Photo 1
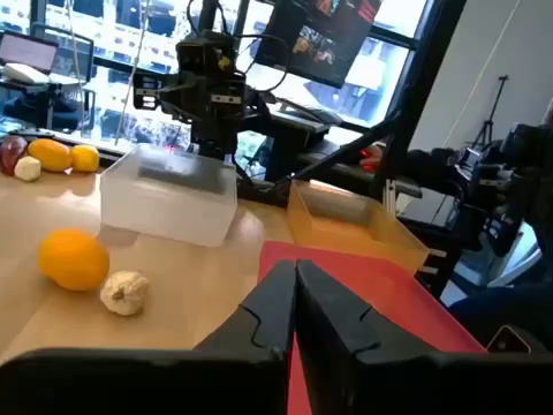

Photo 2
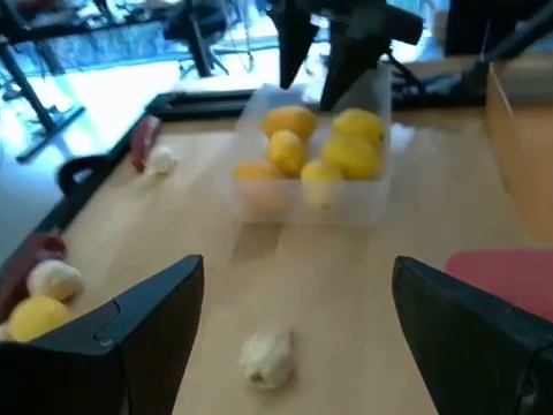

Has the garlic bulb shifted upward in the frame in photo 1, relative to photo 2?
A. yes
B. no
A. yes
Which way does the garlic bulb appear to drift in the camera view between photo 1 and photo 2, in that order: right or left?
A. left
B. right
B. right
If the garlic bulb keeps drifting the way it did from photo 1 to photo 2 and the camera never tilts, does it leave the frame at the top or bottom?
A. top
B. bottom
B. bottom
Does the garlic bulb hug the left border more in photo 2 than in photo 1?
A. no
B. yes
A. no
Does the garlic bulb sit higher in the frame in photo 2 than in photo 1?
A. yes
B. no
B. no
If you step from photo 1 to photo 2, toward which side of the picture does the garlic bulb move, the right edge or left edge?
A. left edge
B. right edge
B. right edge
